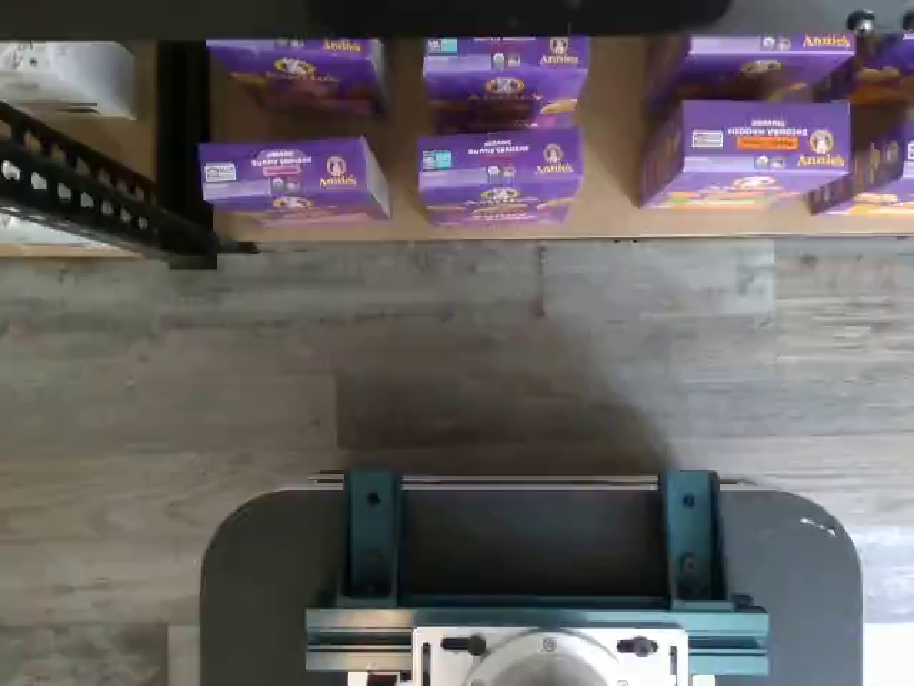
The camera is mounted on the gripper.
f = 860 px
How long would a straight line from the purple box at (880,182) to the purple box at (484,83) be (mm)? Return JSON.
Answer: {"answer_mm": 364}
